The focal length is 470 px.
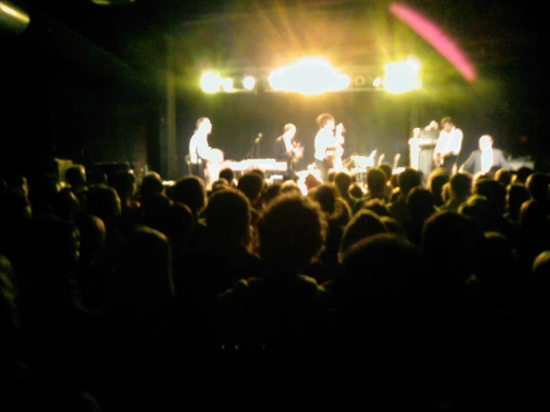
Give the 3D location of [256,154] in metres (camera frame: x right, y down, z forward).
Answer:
(-0.66, -1.83, 16.53)

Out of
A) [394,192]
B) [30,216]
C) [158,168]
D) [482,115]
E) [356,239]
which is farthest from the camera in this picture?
[482,115]

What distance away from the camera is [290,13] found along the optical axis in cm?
1018

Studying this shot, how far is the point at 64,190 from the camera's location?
3.59 m

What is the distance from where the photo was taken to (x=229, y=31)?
12.4 metres

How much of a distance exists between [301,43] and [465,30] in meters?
4.37

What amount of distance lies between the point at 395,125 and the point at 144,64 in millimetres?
8428

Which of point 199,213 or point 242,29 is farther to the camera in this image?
point 242,29

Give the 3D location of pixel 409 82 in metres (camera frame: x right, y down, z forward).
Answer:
(3.49, -3.21, 12.12)

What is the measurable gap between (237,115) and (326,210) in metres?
13.7

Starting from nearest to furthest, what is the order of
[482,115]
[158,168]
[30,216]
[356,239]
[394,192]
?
[356,239], [30,216], [394,192], [158,168], [482,115]

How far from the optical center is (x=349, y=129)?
52.4 ft

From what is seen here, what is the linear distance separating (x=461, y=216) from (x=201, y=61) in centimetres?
1287

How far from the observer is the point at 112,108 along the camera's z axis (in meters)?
10.8

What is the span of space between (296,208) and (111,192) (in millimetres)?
1661

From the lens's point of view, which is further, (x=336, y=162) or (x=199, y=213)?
(x=336, y=162)

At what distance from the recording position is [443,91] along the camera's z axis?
14031mm

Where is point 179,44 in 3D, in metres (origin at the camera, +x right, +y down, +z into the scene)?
(-2.50, -4.23, 12.28)

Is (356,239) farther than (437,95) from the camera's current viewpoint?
No

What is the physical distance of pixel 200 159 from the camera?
40.3 ft

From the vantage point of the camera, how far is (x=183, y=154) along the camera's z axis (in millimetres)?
15531

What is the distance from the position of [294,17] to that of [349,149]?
6018 millimetres

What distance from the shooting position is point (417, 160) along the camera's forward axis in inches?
482
